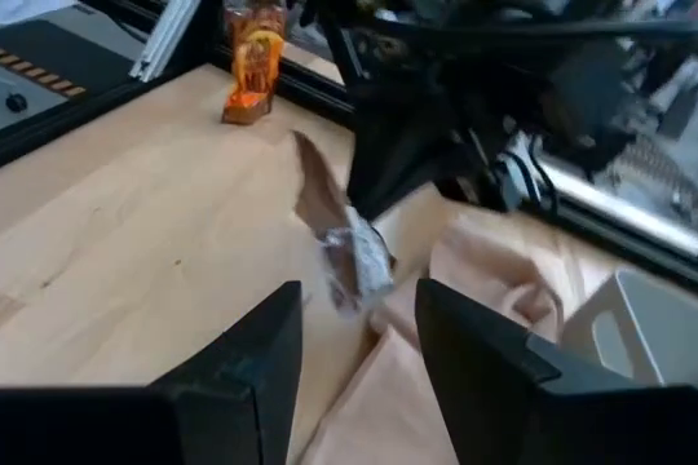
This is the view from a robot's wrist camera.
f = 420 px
Do we move right or left to line up with the orange packet? Left!
Should the arm shift up or down, in the image from its camera, to be aimed at the orange packet? I'd say up.
Robot self-check: advance 20 cm in gripper direction; still short of the orange packet? yes
